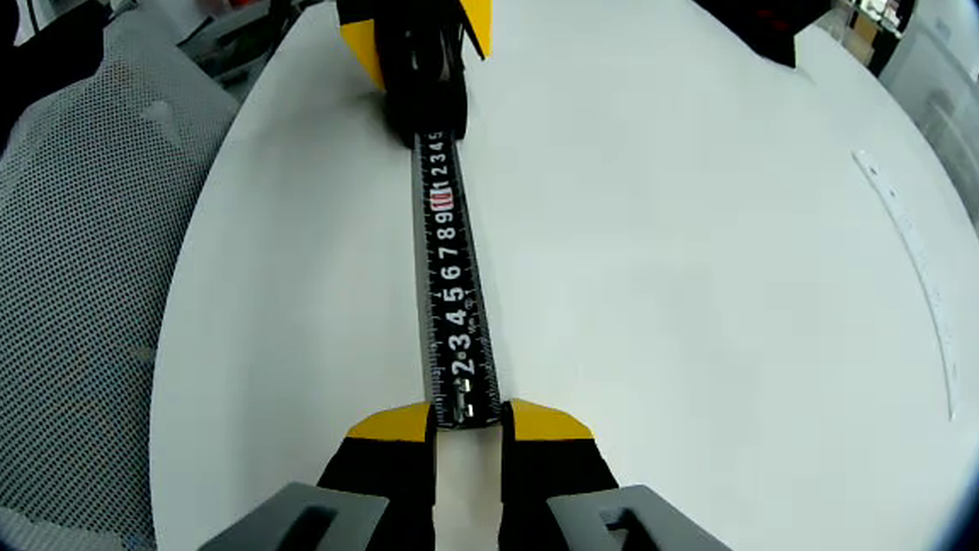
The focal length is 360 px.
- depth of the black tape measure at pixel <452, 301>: 14.0 centimetres
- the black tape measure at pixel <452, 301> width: 2.4 centimetres
